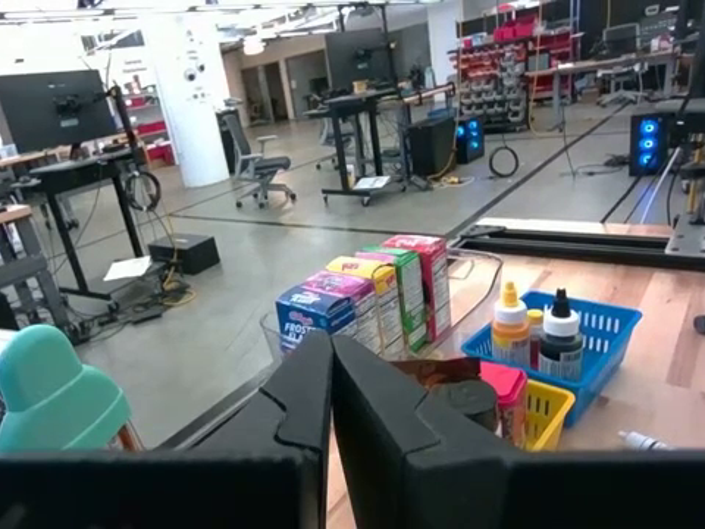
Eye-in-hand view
nearer of the blue basket at pixel (607,321) and the small bottle at pixel (561,343): The small bottle.
the small bottle at pixel (561,343) span: 0.069 meters.
